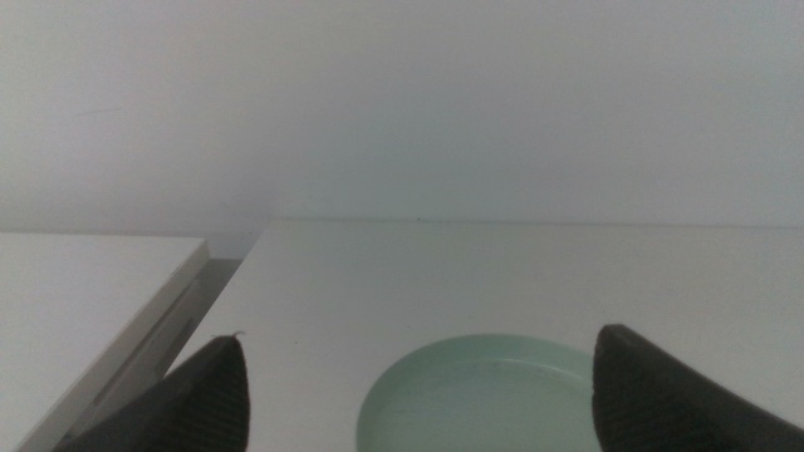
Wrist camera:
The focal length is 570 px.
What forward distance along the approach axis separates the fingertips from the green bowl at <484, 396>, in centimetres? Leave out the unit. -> 21.7
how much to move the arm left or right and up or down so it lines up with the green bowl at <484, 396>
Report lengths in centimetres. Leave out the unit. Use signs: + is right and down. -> [5.2, 17.2]
